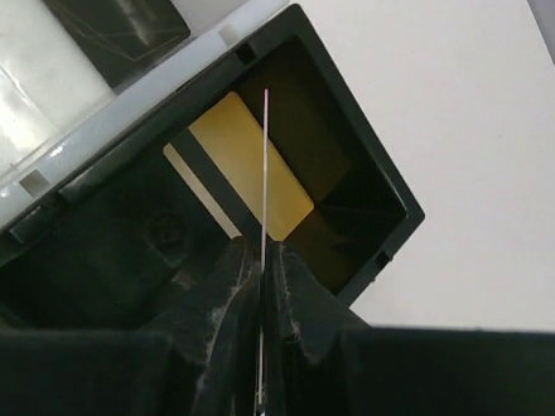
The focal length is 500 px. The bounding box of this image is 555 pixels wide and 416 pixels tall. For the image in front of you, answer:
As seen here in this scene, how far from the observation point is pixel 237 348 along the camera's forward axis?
0.071 metres

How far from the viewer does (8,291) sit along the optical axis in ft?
0.636

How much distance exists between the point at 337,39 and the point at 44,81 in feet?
0.580

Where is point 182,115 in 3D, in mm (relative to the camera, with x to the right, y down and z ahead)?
(-35, -34, 179)

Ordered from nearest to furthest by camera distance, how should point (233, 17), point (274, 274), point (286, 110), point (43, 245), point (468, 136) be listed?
point (274, 274) < point (233, 17) < point (43, 245) < point (286, 110) < point (468, 136)

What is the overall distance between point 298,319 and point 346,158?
0.543ft

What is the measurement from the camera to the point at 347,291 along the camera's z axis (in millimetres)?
224

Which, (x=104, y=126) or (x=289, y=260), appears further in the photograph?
(x=104, y=126)

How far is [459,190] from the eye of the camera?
0.376 metres

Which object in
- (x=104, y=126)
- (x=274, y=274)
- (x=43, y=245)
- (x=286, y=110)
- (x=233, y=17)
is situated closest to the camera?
(x=274, y=274)

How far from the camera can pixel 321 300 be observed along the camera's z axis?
93mm

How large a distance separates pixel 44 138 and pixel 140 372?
0.221 metres

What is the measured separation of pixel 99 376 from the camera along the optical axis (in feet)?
0.102

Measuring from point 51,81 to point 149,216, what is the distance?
0.078 m

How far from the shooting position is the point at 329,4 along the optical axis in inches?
12.09

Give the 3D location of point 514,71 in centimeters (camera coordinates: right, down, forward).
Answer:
(19.4, -11.2, 40.2)

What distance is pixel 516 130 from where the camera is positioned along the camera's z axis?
0.406 meters

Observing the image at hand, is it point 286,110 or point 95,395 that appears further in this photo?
point 286,110

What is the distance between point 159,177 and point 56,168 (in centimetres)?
9.0

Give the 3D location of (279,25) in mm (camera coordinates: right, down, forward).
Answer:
(1, -73, 196)

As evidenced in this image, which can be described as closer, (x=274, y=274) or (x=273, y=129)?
(x=274, y=274)

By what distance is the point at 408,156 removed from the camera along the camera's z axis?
1.136 feet
